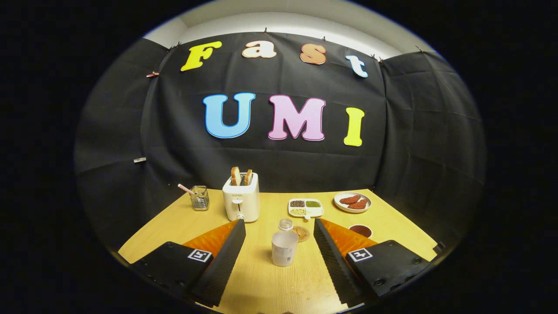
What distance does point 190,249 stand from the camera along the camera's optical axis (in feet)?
0.210

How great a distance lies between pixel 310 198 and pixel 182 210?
2.221 ft

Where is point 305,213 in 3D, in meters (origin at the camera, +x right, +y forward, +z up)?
(0.099, 0.567, -0.245)

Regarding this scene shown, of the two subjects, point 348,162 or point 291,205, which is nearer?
point 291,205

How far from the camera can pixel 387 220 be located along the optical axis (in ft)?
1.512

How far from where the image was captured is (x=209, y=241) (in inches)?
3.53

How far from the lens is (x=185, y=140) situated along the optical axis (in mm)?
690

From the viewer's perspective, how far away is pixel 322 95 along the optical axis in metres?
0.775

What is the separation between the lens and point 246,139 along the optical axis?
775mm

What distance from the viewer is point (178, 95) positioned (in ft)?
2.028

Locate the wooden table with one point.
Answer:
(261, 283)

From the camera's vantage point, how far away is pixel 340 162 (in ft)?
2.976

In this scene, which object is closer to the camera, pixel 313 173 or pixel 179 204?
pixel 179 204

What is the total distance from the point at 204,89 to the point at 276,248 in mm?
927

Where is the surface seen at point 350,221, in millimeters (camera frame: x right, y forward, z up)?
(290, 508, -288)

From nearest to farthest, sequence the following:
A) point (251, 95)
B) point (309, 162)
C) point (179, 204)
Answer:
point (179, 204) < point (251, 95) < point (309, 162)

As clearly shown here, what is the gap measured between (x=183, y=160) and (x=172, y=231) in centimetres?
51.3

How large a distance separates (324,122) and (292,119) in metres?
0.209
